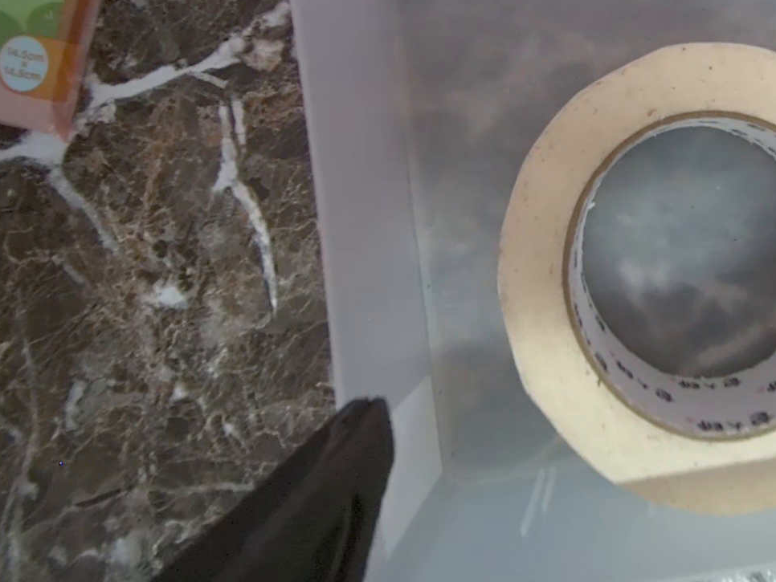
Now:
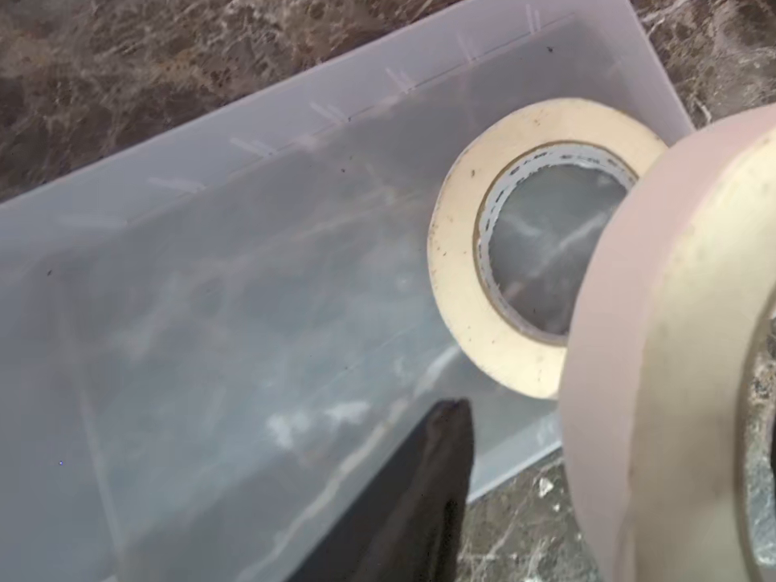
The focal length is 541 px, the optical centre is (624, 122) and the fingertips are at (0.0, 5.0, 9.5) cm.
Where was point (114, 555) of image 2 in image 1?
[430, 353]
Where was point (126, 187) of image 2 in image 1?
out of view
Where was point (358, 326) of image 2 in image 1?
[752, 191]
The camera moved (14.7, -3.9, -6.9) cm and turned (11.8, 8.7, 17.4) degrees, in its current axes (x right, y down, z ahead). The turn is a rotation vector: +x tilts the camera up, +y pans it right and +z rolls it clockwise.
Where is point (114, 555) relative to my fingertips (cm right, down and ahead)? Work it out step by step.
Match in image 1: (430, 353)
Lens distortion: small
With the camera's turn undone = (430, 353) rotated by (-11.8, -8.7, -17.4) degrees = (413, 594)
Disparity in x = 413 - 114 = 299 px
Pixels from centre = 413 - 624 = -211 px
Depth = (focal length × move right - pixels from centre × move ahead) / disparity = (541 × 14.7 - (-211) × (-6.9)) / 299 = (7952.7 - 1455.9) / 299 = 6496.8 / 299 = 21.7 cm
Right of the camera ≈ -20.5 cm
Down from the camera ≈ 16.4 cm
Offset = (right, down, depth) - fingertips = (-20.5, 16.4, 21.7) - (0.0, 5.0, 9.5) = (-20.5, 11.4, 12.2) cm
Between the fingers? no
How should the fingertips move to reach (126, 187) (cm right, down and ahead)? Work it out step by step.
Match in image 1: out of view, so can't triangulate
Depth by eye ≈ 23.0 cm
Right of the camera ≈ -21.2 cm
Down from the camera ≈ 2.6 cm
Offset = (right, down, depth) - fingertips = (-21.2, 2.6, 23.0) - (0.0, 5.0, 9.5) = (-21.2, -2.4, 13.5) cm
Between the fingers? no
